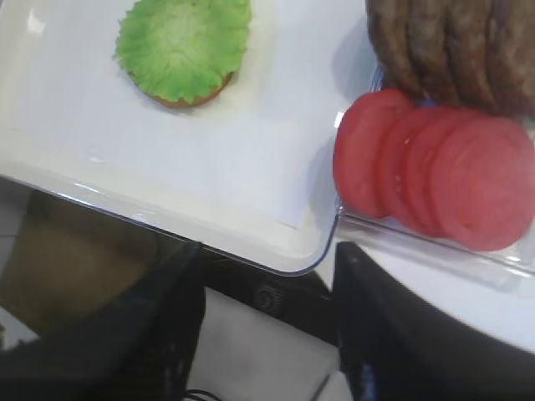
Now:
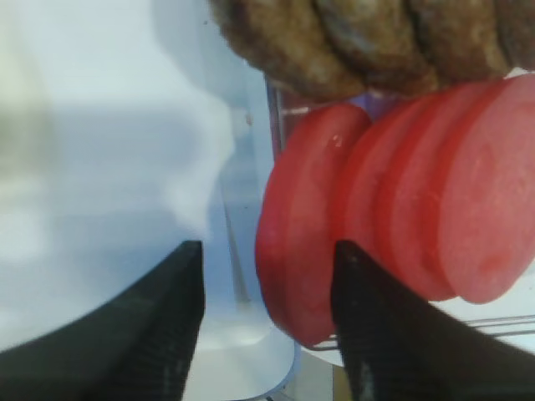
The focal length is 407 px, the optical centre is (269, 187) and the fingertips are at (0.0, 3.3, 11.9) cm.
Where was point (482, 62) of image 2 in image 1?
[476, 82]
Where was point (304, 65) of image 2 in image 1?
[395, 54]
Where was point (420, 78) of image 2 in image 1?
[446, 87]
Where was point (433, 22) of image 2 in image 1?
[455, 54]
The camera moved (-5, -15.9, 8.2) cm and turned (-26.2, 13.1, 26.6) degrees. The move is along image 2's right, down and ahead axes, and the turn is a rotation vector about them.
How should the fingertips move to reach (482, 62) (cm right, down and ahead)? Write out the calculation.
In image 1: (476, 82)
Lens distortion: small
Without the rotation = (476, 82) rotated by (26.2, -13.1, -26.6) degrees = (286, -226)
Disparity in y = -226 - 62 = -288 px
Pixels from centre = -226 - 187 = -413 px
Depth = (focal length * move down - pixels from centre * move ahead) / disparity = (407 * (-15.9) - (-413) * 8.2) / (-288) = (-6471.3 - (-3386.6)) / (-288) = -3084.7 / (-288) = 10.7 cm
Right of the camera = (x - centre x) * depth / focal length = (482 - 269) * 10.7 / 407 = 5.6 cm
Down from the camera = (y - centre y) * depth / focal length = (62 - 187) * 10.7 / 407 = -3.3 cm
From the fingertips = (right, down, depth) - fingertips = (5.6, -3.3, 10.7) - (0.0, 3.3, 11.9) = (5.6, -6.6, -1.2) cm
Between the fingers? no
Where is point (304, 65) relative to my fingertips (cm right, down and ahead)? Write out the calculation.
In image 1: (395, 54)
Lens distortion: small
Without the rotation = (395, 54) rotated by (26.2, -13.1, -26.6) degrees = (179, -234)
Disparity in y = -234 - 65 = -299 px
Pixels from centre = -234 - 187 = -421 px
Depth = (focal length * move down - pixels from centre * move ahead) / disparity = (407 * (-15.9) - (-421) * 8.2) / (-299) = (-6471.3 - (-3452.2)) / (-299) = -3019.1 / (-299) = 10.1 cm
Right of the camera = (x - centre x) * depth / focal length = (304 - 269) * 10.1 / 407 = 0.9 cm
Down from the camera = (y - centre y) * depth / focal length = (65 - 187) * 10.1 / 407 = -3.0 cm
From the fingertips = (right, down, depth) - fingertips = (0.9, -3.0, 10.1) - (0.0, 3.3, 11.9) = (0.9, -6.3, -1.8) cm
Between the fingers? no
